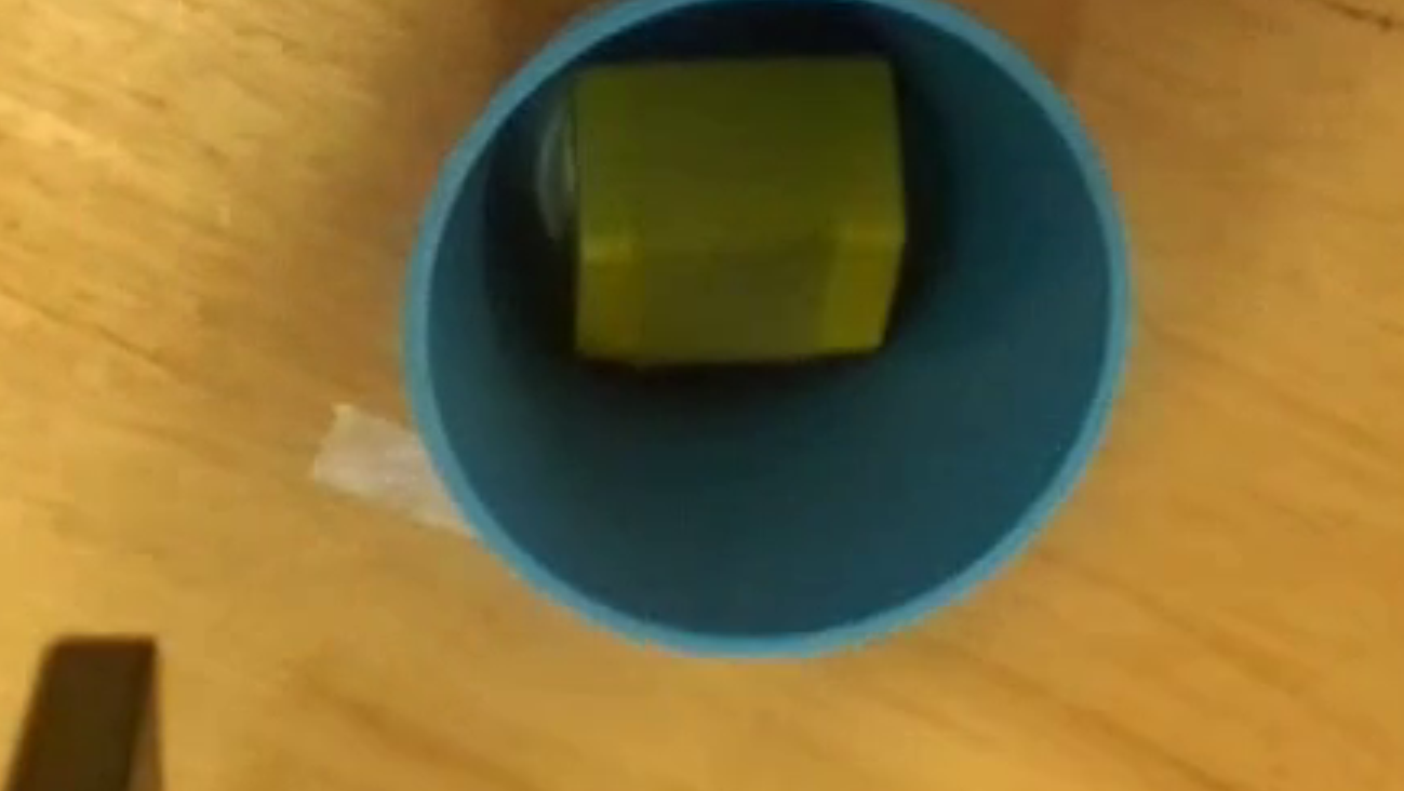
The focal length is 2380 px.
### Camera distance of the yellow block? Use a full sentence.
Seen from the camera, the yellow block lies at a depth of 31.2 cm.

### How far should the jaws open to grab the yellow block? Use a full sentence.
The yellow block is roughly 4.7 cm across.

